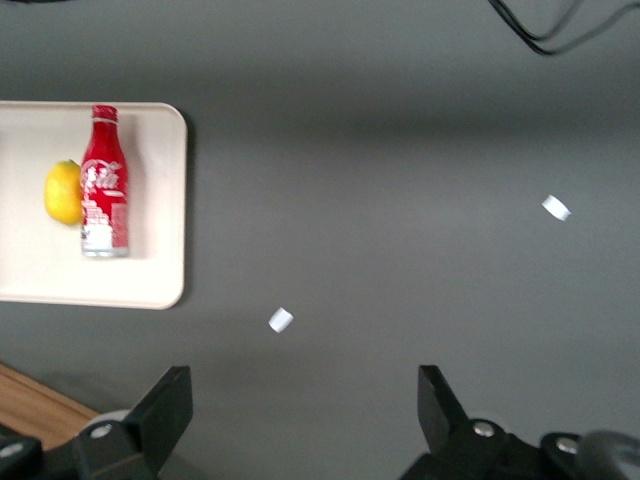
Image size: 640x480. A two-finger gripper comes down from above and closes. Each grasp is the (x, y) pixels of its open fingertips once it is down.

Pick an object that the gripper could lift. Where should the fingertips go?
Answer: [[79, 199], [144, 195]]

